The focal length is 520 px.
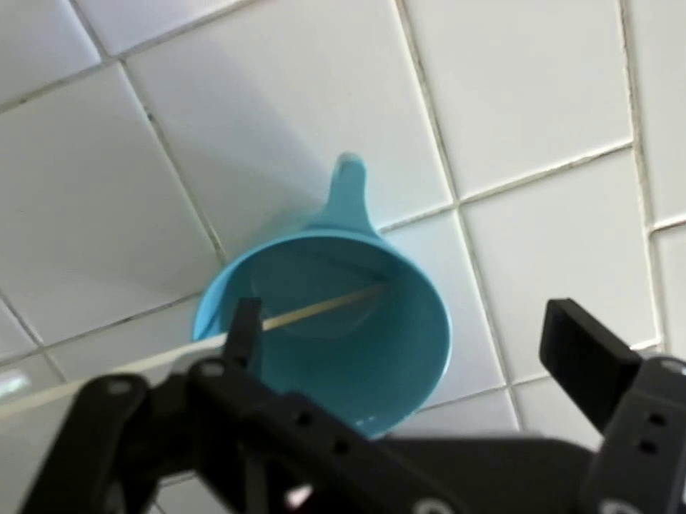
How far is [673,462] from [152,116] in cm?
21.0

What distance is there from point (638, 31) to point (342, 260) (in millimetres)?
154

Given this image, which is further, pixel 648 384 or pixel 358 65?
pixel 358 65

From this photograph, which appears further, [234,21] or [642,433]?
[234,21]

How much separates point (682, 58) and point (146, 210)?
0.781ft

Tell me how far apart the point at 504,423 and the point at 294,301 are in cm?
14.4

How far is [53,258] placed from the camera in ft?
0.81

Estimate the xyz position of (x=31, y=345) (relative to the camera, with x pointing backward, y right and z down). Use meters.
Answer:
(-0.266, -0.164, 0.047)

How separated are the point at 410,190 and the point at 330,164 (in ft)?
0.13

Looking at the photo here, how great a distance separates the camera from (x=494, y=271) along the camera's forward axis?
0.26m

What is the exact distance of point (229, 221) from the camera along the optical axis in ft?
0.80

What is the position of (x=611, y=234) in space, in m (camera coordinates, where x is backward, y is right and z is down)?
(-0.258, 0.127, -0.011)

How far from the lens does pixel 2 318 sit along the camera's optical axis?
25.8 cm

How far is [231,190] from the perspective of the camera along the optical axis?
0.24m

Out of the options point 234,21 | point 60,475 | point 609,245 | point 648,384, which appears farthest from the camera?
point 609,245

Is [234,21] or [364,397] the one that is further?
[364,397]

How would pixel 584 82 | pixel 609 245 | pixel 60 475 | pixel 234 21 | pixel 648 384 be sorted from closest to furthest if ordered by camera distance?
pixel 60 475 → pixel 648 384 → pixel 234 21 → pixel 584 82 → pixel 609 245

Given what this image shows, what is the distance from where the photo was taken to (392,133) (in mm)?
230

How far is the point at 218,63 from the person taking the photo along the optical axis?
0.697 ft

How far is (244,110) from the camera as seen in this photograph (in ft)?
0.73

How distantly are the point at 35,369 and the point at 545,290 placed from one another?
0.889 feet

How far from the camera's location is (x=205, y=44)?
0.684 feet

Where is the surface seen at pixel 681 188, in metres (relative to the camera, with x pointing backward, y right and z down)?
(-0.250, 0.154, -0.031)
